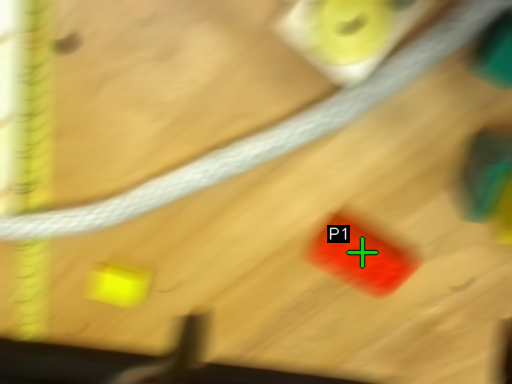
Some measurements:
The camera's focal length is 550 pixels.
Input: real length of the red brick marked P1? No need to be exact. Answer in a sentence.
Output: My estimate is 67 millimeters.
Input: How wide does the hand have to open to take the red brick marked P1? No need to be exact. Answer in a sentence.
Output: I'd put it at 37 millimeters.
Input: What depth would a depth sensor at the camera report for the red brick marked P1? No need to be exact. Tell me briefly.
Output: About 356 millimeters.
